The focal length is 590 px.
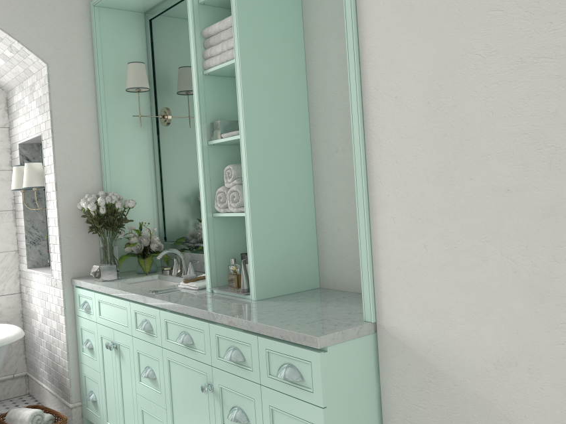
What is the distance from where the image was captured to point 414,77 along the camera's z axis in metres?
2.15

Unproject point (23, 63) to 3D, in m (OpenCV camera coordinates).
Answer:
(-2.00, -1.15, 4.52)

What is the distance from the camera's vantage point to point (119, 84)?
4.62 meters

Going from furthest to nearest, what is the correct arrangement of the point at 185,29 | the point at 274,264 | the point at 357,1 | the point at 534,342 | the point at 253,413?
the point at 185,29 → the point at 274,264 → the point at 253,413 → the point at 357,1 → the point at 534,342

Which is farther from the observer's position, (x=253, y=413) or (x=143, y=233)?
(x=143, y=233)

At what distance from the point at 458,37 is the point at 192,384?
2117 millimetres

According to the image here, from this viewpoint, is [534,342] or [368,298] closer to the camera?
[534,342]

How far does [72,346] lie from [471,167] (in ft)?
11.5

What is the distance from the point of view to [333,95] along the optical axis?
3.10m

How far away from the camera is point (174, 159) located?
4.55 m

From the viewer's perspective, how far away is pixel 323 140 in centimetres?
319

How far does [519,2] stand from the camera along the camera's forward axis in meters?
1.81

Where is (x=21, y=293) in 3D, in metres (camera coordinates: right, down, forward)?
(-2.37, 0.74, 5.35)

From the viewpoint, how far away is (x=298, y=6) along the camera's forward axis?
3230mm

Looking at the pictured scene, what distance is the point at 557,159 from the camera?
5.76 ft

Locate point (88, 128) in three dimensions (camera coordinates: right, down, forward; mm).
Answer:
(-1501, -645, 4523)

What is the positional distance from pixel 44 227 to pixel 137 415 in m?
2.27

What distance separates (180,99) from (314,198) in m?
1.66

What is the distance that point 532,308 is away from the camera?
1.86 m

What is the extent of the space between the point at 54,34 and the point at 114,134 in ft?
2.79

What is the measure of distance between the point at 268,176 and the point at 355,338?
1.08 meters

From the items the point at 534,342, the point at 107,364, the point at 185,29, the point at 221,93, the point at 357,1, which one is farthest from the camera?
the point at 185,29

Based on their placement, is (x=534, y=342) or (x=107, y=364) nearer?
(x=534, y=342)
